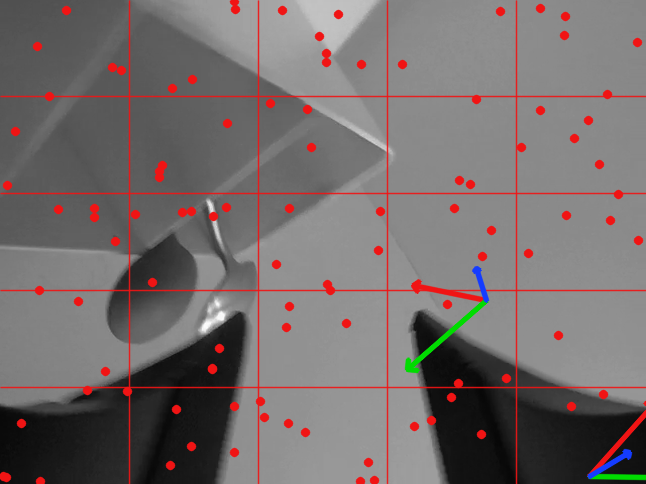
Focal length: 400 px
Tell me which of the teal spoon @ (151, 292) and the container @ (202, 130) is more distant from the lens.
the teal spoon

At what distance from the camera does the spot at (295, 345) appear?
19.1in

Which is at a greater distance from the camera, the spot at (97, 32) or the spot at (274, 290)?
the spot at (274, 290)

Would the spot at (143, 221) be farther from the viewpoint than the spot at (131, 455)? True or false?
true

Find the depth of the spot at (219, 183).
5.3in

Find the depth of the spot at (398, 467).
20.5in

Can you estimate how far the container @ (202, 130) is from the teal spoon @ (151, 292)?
2.7in

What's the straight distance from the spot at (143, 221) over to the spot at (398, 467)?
19.9in

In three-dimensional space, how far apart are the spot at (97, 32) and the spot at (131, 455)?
3.1in

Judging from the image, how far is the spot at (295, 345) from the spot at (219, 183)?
14.8in

